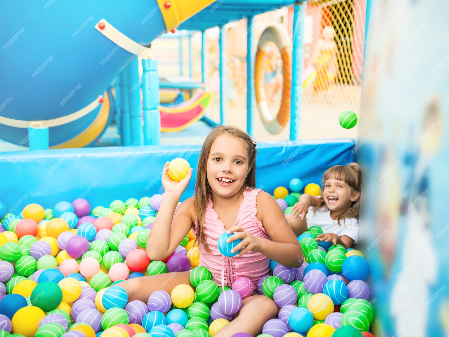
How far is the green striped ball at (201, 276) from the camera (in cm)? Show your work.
Edges: (190, 281), (209, 271)
True size ≈ 8.2 cm
Size in the image = √((209 - 190)² + (281 - 271)²) = 21 px
Focal length ≈ 390 px
Distance from the camera = focal length × true size / size in the image = 390 × 8.2 / 21 = 152.3 cm
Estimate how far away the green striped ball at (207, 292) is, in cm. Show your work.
Edges: (195, 292), (219, 292)
True size ≈ 8.5 cm
Size in the image = 219 - 195 = 24 px
Distance from the camera = focal length × true size / size in the image = 390 × 8.5 / 24 = 138.1 cm
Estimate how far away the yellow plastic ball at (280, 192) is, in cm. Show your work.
Edges: (273, 192), (288, 192)
True size ≈ 9.3 cm
Size in the image = 288 - 273 = 15 px
Distance from the camera = focal length × true size / size in the image = 390 × 9.3 / 15 = 241.8 cm
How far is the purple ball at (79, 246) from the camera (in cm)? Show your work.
Edges: (66, 246), (89, 246)
True size ≈ 10.5 cm
Size in the image = 89 - 66 = 23 px
Distance from the camera = focal length × true size / size in the image = 390 × 10.5 / 23 = 178.0 cm
